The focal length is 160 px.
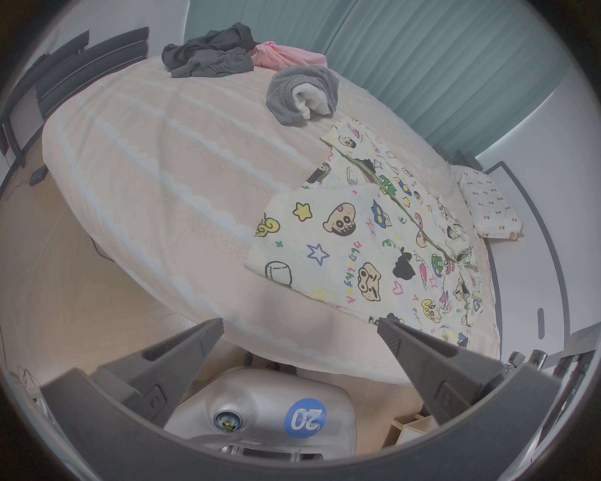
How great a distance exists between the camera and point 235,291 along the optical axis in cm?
13.4

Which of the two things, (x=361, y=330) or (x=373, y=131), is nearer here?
(x=361, y=330)

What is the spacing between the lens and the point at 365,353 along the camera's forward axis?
16.1cm

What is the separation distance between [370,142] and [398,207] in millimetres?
181

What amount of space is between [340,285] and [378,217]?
0.463ft

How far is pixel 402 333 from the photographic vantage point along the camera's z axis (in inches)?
2.52

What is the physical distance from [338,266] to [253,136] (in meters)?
0.220

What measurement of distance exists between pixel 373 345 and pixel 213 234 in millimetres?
219

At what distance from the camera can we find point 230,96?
243 mm

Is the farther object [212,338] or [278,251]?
[278,251]

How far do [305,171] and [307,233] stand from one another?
0.338ft

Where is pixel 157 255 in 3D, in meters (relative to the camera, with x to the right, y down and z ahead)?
(-0.128, 0.014, 0.117)

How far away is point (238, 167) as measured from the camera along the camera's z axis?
0.182 m

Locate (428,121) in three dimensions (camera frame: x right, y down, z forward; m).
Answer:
(1.144, -1.042, 0.981)

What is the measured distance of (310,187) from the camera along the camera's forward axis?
0.211 meters

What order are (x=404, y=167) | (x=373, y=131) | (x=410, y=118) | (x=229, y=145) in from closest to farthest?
(x=229, y=145)
(x=404, y=167)
(x=373, y=131)
(x=410, y=118)

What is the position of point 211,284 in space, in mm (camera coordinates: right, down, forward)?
(-76, 38, 129)

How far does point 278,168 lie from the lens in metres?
0.205

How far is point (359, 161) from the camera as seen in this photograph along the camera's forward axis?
0.895 ft

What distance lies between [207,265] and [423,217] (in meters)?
0.425

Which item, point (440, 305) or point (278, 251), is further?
point (440, 305)

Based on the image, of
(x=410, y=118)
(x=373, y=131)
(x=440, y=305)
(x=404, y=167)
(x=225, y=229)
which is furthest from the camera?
(x=410, y=118)

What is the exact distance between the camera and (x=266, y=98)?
259mm
